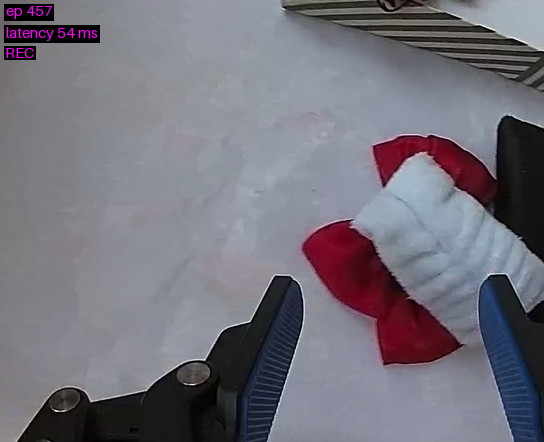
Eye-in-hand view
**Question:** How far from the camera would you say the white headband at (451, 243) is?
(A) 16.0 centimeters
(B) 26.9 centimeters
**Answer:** A

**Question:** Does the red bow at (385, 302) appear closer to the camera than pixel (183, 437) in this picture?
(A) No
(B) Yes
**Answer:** A

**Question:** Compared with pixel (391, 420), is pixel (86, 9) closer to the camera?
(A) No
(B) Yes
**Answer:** A

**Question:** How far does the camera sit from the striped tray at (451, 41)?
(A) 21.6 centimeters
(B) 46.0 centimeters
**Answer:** A

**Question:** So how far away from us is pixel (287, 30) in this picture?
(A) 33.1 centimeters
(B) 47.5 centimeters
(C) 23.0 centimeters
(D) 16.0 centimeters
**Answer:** C

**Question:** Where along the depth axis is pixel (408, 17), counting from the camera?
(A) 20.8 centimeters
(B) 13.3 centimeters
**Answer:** A

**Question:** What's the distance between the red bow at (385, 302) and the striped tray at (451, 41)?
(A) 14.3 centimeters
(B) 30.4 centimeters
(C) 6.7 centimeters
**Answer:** A

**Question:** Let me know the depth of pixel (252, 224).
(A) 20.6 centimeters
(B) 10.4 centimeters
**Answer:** A

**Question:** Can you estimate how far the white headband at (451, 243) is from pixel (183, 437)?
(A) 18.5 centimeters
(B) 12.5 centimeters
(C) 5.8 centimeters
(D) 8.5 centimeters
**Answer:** B

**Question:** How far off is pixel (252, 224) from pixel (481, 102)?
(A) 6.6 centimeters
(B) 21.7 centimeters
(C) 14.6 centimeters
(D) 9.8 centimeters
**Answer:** C

